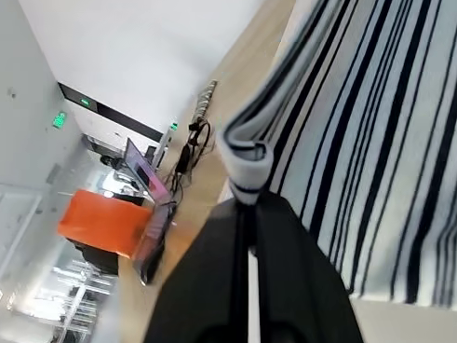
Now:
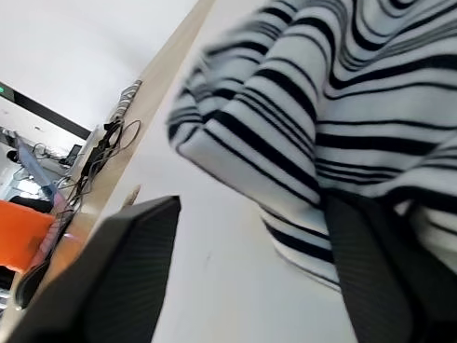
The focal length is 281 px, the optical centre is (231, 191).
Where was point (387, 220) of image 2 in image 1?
on the gripper
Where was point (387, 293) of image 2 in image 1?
on the gripper
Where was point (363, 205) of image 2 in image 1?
on the gripper
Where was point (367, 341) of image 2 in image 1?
on the gripper
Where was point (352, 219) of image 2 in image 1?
on the gripper
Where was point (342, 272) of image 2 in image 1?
on the gripper
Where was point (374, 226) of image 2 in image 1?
on the gripper
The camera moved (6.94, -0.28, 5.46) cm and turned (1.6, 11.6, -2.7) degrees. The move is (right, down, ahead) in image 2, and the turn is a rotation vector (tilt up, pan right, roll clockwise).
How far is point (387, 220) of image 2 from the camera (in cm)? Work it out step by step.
In image 1: it moves with the camera, so can't triangulate
Depth: about 7.0 cm
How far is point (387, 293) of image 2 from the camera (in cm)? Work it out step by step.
In image 1: it moves with the camera, so can't triangulate
Depth: about 6.0 cm
